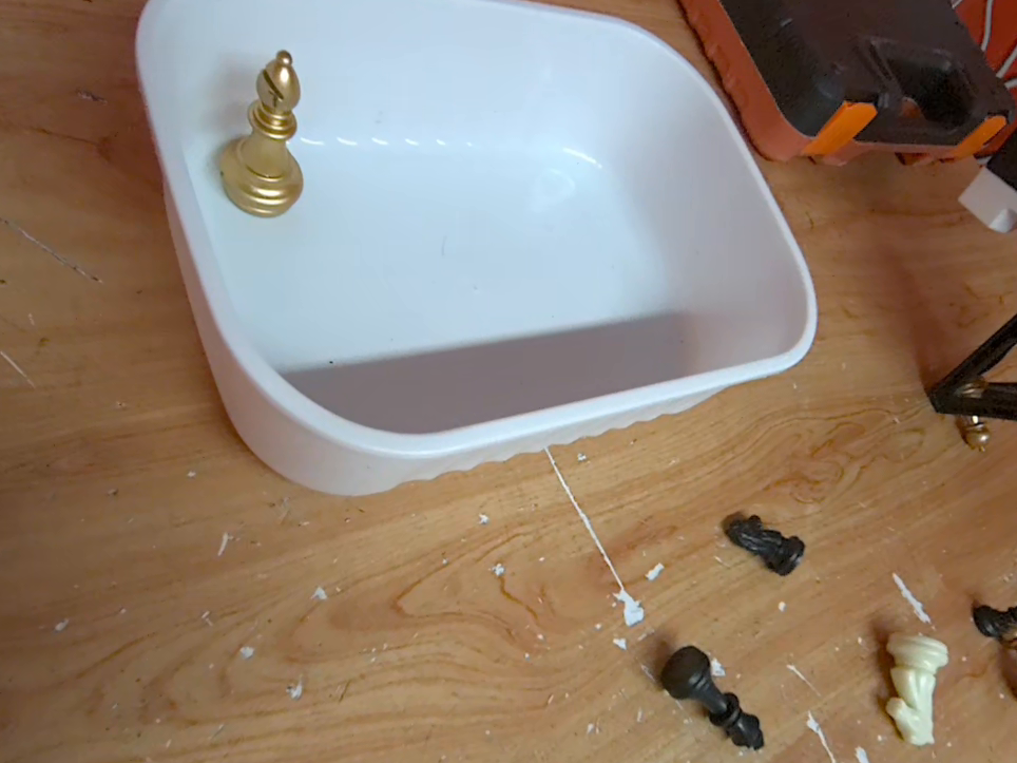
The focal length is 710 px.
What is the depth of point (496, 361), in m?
0.286
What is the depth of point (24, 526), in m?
0.195
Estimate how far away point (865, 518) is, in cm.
36.1
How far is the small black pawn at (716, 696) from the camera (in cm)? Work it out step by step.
Physical size: about 4.5 cm
Edges: (668, 659), (761, 730)
Apparent size = sqrt((761 - 668)^2 + (730 - 659)^2) = 117 px
Distance = focal length * physical size / apparent size = 710 * 4.5 / 117 = 27.3 cm
